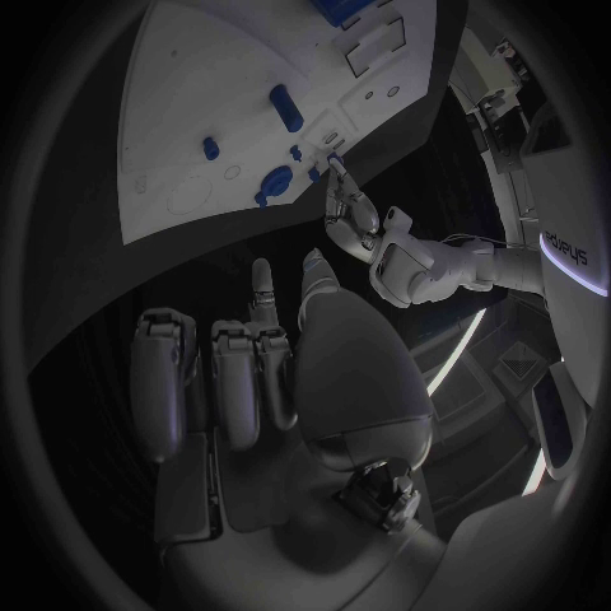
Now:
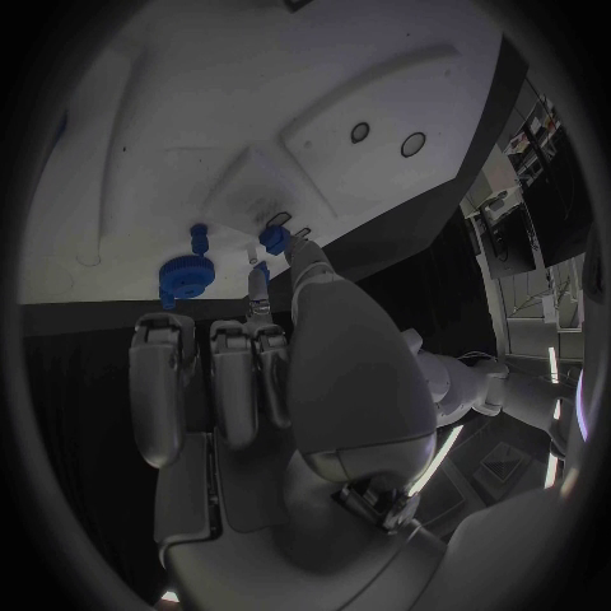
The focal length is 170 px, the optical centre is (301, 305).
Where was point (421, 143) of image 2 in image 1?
[397, 89]
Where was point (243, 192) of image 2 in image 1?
[322, 127]
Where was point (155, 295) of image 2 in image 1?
[248, 205]
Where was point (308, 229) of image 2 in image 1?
[343, 140]
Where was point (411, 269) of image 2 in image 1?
[417, 165]
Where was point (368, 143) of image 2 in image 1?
[372, 97]
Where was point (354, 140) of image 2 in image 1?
[366, 98]
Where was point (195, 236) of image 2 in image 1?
[294, 151]
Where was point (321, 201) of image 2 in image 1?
[350, 125]
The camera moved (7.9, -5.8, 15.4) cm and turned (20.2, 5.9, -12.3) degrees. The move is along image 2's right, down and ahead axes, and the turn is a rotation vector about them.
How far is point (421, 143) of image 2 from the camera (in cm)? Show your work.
Match in image 1: (397, 89)
Lens distortion: too large to triangulate
Depth by eye: about 8.8 cm
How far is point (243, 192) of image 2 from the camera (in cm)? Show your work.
Match in image 1: (322, 127)
Lens distortion: too large to triangulate
Depth by eye: about 9.8 cm
